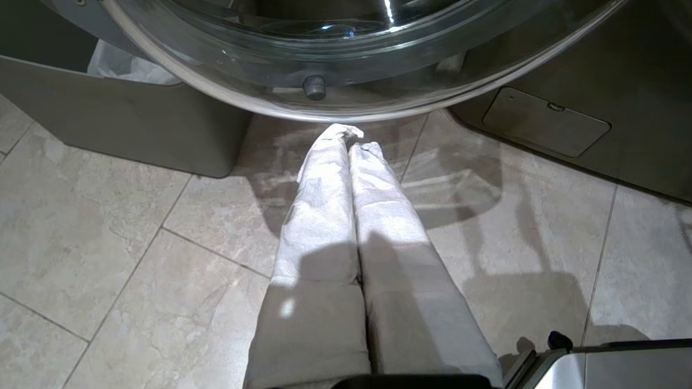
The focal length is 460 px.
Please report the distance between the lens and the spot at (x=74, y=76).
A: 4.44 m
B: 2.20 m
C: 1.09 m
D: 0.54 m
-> D: 0.54 m
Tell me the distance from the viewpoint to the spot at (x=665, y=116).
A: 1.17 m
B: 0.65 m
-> B: 0.65 m
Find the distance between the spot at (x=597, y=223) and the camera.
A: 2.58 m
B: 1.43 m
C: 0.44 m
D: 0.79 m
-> D: 0.79 m
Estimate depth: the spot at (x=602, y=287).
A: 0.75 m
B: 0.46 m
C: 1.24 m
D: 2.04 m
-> A: 0.75 m
